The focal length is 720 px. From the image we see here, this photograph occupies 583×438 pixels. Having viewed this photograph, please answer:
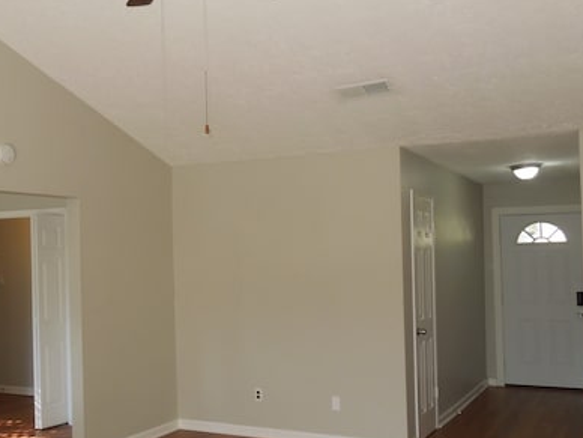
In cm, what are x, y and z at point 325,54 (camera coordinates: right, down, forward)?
(20, -101, 446)

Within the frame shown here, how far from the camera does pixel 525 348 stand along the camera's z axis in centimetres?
850

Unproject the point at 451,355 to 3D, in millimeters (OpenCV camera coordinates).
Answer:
(1552, 1336, 7107)

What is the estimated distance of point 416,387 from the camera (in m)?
5.95

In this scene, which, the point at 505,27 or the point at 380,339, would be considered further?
the point at 380,339

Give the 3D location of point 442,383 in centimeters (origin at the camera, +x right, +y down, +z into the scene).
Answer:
(139, 152, 674)

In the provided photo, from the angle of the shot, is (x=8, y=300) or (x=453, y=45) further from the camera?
(x=8, y=300)

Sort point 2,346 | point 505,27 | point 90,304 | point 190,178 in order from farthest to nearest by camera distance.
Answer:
1. point 2,346
2. point 190,178
3. point 90,304
4. point 505,27

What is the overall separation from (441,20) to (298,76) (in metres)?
1.09

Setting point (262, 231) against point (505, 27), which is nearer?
point (505, 27)

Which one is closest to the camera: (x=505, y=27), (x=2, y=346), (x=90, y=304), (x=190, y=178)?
(x=505, y=27)

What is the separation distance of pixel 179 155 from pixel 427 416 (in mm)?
3120

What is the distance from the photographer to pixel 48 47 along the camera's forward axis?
4653 millimetres

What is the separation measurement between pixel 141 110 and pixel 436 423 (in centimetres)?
375

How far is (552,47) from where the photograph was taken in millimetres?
4151

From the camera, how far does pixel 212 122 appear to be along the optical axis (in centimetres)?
557

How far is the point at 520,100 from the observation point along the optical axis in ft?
15.8

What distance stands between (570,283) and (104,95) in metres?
5.67

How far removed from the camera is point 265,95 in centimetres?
506

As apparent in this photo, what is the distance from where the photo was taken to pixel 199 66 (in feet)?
15.6

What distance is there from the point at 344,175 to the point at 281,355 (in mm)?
1617

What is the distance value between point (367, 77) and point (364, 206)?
56.0 inches

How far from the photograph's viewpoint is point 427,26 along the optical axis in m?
4.04
